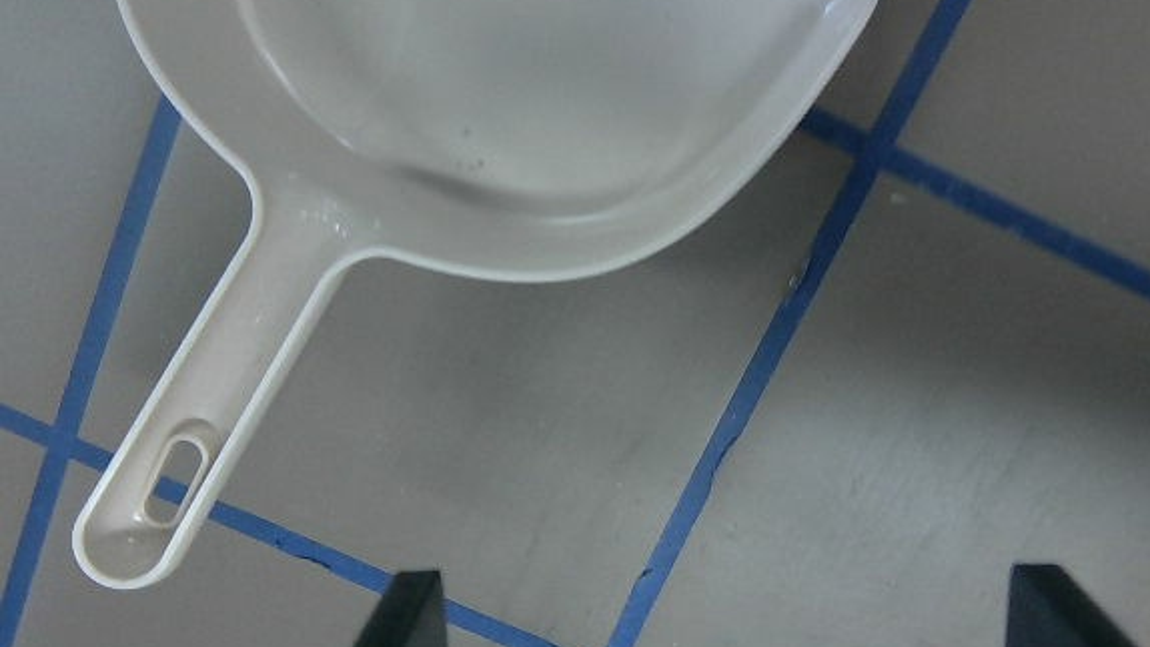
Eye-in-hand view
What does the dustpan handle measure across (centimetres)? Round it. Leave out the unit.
3
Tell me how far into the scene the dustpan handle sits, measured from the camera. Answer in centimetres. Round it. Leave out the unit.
28
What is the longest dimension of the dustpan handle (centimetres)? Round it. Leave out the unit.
13
